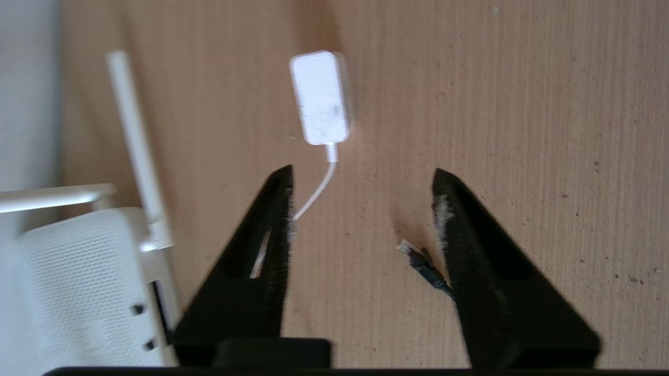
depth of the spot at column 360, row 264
28.5 cm
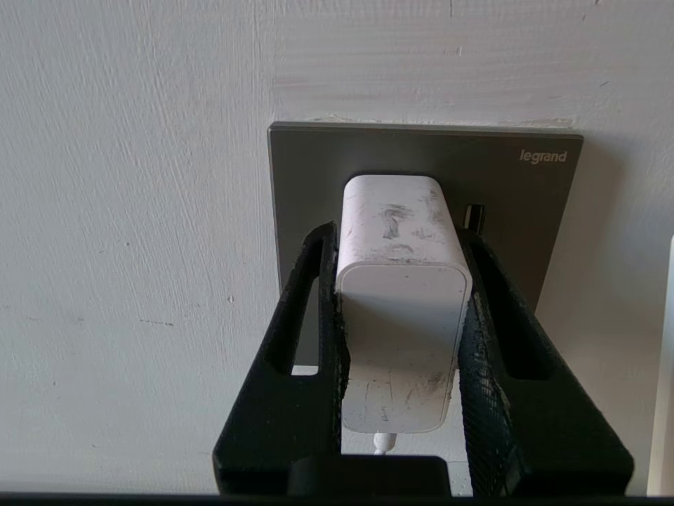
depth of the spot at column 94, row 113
14.0 cm
